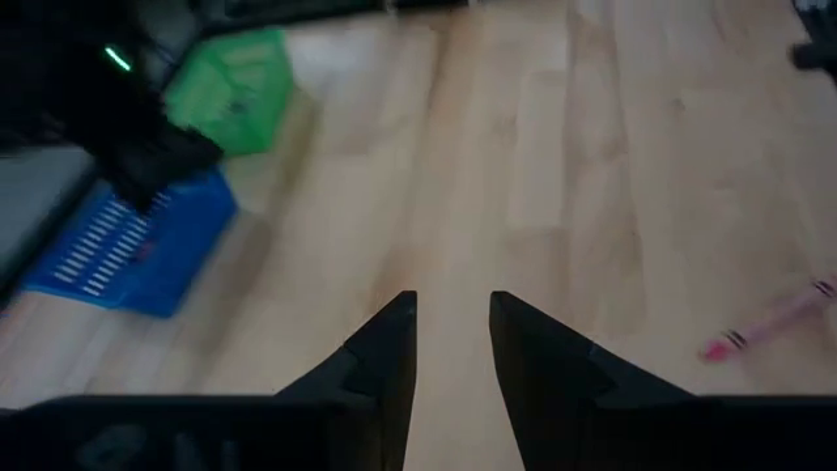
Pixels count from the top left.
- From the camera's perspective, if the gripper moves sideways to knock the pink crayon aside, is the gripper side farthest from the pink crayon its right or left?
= left
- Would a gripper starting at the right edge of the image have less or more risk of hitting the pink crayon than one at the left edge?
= more
